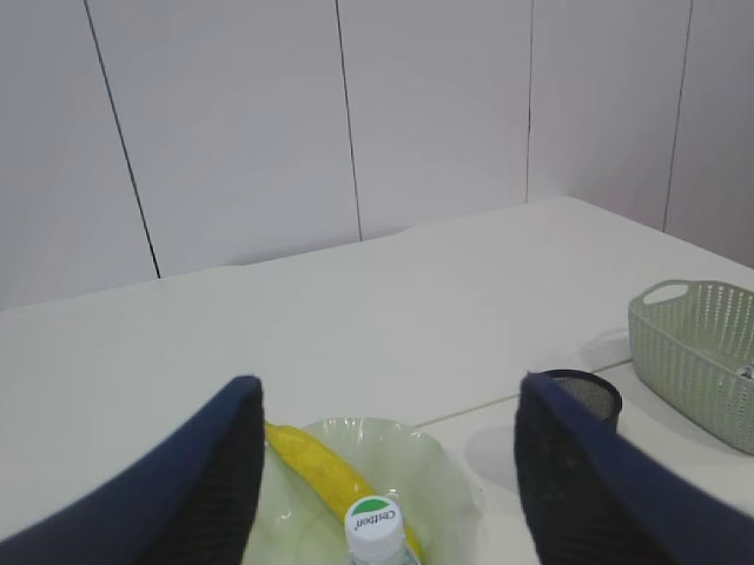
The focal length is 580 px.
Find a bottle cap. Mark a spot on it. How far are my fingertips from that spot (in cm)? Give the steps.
Where the fingertips would meet: pixel (389, 415), depth: about 12.0 cm
Bottle cap: pixel (374, 523), depth: about 31.8 cm
Forward = object depth - fingertip depth = 31.8 - 12.0 = 19.8 cm
Right of the fingertips: about -0.5 cm
Down from the fingertips: about 11.0 cm
Distance = sqrt(forward^2 + right^2 + down^2) = sqrt(19.8^2 + (-0.5)^2 + 11.0^2) = 22.7 cm
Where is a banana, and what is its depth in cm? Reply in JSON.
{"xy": [324, 465], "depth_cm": 54.0}
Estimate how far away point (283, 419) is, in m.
0.679
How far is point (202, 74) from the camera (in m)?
0.969
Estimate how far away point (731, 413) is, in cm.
56.2
